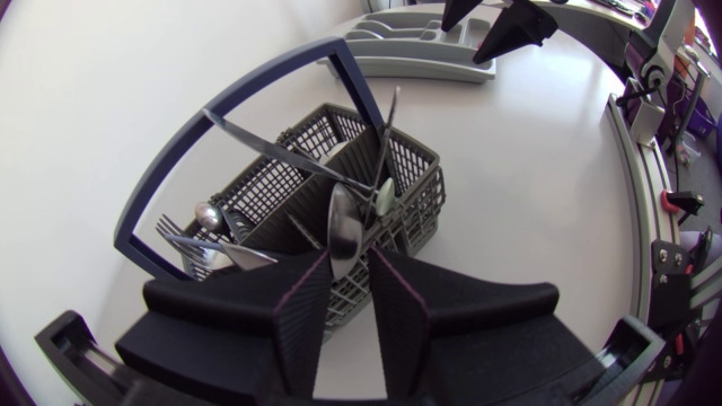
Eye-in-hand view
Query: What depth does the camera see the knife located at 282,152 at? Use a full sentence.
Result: The distance between the camera and the knife located at 282,152 comes out to 14.6 cm.
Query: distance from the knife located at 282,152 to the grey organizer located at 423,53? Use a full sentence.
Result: distance from the knife located at 282,152 to the grey organizer located at 423,53 is roughly 43.5 cm
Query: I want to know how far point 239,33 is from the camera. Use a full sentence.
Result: From the lens, point 239,33 is about 61.8 cm away.
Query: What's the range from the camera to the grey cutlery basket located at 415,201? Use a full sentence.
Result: The grey cutlery basket located at 415,201 appears at a camera distance of 18.5 cm.
